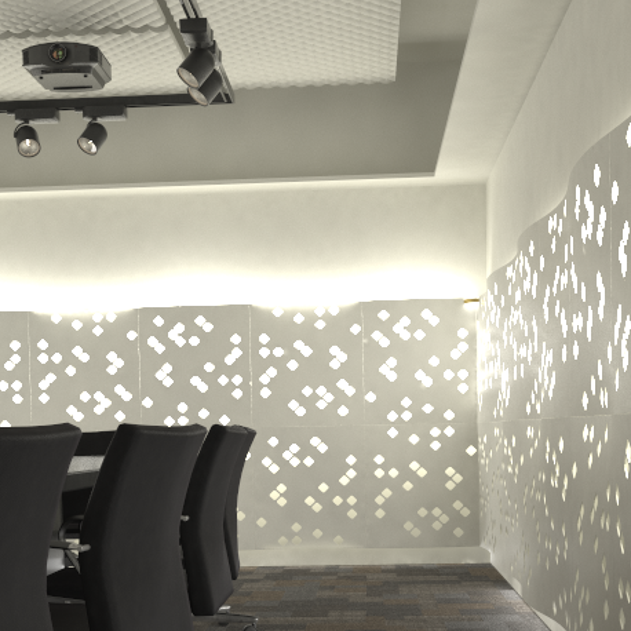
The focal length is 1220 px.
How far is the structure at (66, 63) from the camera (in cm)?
528.1
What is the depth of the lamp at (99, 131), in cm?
497.1
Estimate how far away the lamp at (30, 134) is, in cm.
498.1
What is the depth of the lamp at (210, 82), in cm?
424.2
